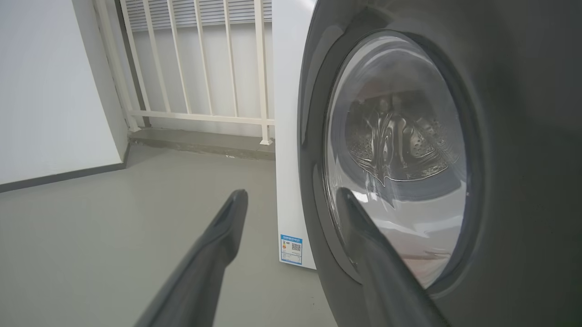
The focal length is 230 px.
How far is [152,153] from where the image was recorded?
1431 millimetres

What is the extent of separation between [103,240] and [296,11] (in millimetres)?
930

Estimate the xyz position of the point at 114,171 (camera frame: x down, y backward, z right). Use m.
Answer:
(0.048, -1.225, -0.983)

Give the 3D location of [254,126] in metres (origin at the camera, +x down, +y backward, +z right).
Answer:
(-0.226, -1.359, -0.222)

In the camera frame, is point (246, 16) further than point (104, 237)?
Yes

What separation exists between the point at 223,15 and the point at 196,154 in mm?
789

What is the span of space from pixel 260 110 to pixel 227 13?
1.637ft

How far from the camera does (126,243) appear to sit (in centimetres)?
75.3

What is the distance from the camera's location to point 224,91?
1.26 meters

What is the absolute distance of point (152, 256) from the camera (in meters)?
0.71

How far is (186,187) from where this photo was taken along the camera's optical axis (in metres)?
1.06

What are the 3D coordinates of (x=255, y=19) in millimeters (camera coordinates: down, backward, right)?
(-693, -1052, -170)

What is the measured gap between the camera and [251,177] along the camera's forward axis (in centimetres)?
114.9

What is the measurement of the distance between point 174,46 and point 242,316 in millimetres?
1336

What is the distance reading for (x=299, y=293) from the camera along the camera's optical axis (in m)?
0.61

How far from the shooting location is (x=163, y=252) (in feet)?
2.38

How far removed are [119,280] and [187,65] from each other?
1090 millimetres

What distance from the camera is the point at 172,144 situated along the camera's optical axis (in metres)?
1.41

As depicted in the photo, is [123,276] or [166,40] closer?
[123,276]

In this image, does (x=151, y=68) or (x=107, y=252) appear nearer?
(x=107, y=252)

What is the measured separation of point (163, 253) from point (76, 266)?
9.95 inches

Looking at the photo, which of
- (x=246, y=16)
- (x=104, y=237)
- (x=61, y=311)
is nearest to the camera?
(x=61, y=311)

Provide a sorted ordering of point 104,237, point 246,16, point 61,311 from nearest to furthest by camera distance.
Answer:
point 61,311
point 104,237
point 246,16
